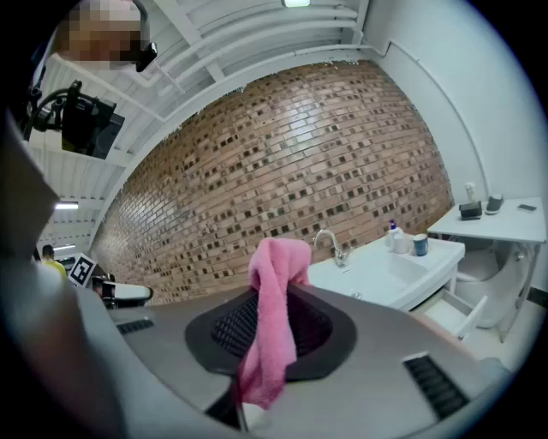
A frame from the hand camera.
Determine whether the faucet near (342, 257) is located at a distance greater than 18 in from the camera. yes
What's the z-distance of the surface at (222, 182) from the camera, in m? about 0.914 m
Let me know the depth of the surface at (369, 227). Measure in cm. about 76.6 cm
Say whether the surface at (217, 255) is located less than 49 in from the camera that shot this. yes
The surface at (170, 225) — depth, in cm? about 101.1 cm
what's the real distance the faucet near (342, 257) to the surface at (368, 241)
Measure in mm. about 264 mm
